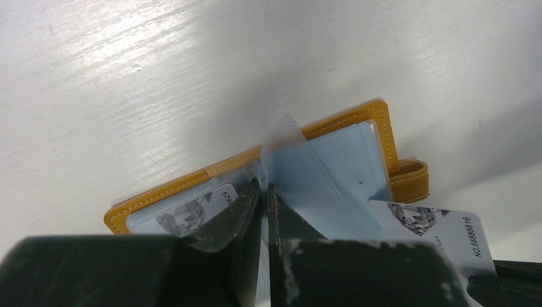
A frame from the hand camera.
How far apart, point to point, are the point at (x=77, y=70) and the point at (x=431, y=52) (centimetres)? 17cm
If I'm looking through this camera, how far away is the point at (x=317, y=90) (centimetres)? 14cm
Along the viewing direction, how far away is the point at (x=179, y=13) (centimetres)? 12cm
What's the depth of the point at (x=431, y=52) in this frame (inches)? 5in
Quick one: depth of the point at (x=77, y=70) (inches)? 5in
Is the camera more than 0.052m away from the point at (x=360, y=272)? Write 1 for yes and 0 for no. 0
